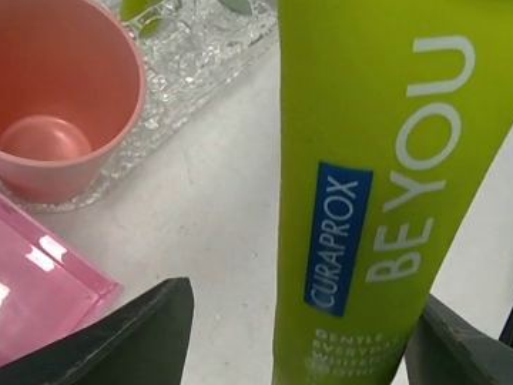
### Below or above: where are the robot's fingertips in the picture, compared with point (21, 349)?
The robot's fingertips appear above point (21, 349) in the picture.

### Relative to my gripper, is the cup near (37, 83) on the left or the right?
Going by the photo, left.

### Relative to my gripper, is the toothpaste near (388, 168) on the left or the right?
Going by the photo, right.

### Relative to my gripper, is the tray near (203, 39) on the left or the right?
Going by the photo, left.

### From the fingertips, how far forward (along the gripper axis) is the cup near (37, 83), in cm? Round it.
Close to 19 centimetres.

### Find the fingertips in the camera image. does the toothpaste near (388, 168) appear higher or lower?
In the camera image, the toothpaste near (388, 168) appears higher than the fingertips.

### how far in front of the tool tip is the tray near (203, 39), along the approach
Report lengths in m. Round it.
Approx. 0.30 metres.

